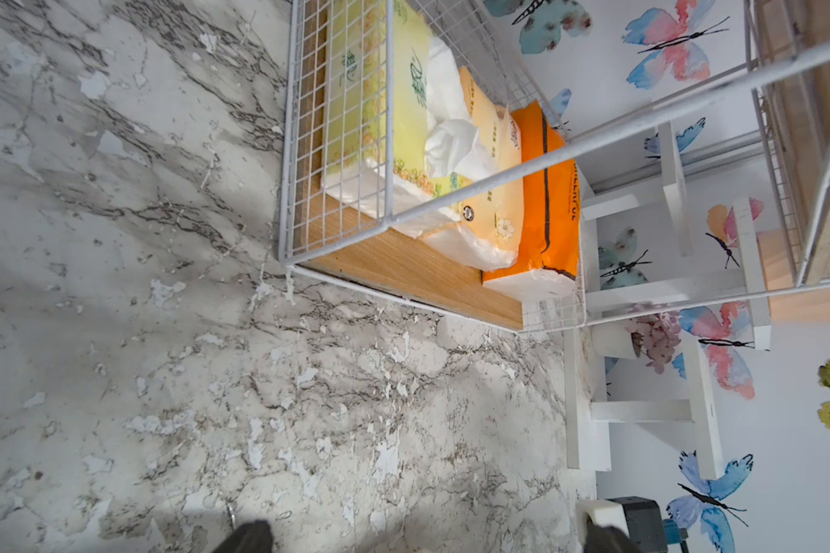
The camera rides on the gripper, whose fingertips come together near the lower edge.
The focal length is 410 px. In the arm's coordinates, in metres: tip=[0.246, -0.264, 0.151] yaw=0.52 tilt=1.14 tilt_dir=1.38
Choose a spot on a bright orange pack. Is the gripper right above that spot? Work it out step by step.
Bright orange pack: at (543, 273)
Going straight down, the gripper lands at: (156, 499)
Gap right in the picture ≈ 0.250 m
Gap up in the picture ≈ 0.152 m
Picture right, in the arm's axes = (cos(yaw), sin(yaw)) = (cos(0.52), sin(0.52)) = (0.868, 0.497)
Picture up, in the arm's axes = (-sin(yaw), cos(yaw)) = (-0.497, 0.868)
Move = gap right × picture right + gap up × picture up = 0.250 × (0.868, 0.497) + 0.152 × (-0.497, 0.868) = (0.141, 0.256) m
Target = tip + move = (0.246, -0.264) + (0.141, 0.256) = (0.387, -0.008) m
Length of the move = √(0.141² + 0.256²) = 0.292 m
Lined up (within 0.02 m)? 0.292 ≥ 0.02, so no
